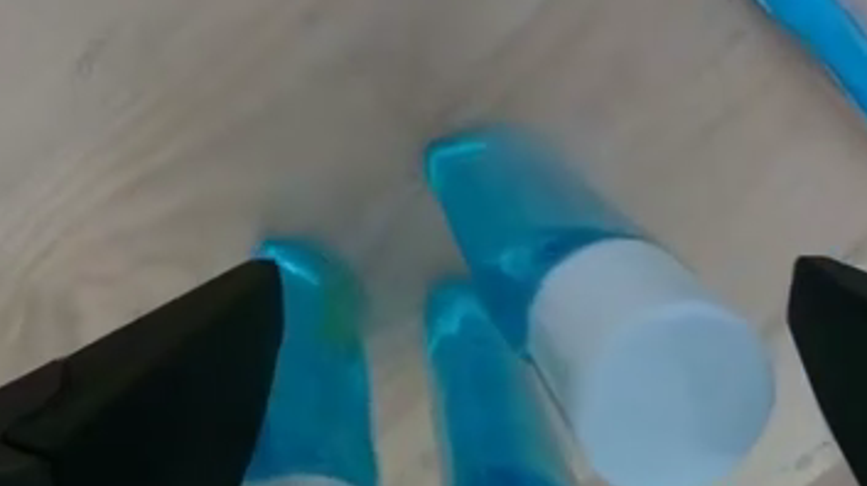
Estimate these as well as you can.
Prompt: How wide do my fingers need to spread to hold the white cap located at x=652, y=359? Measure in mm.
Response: 20

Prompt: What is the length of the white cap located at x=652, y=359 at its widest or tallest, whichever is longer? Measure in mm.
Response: 28

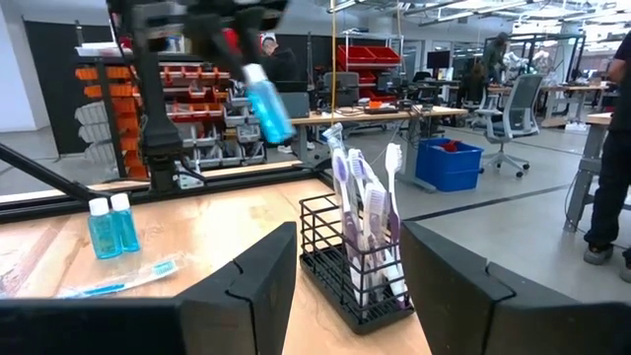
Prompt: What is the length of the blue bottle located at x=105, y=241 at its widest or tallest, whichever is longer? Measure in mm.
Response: 92

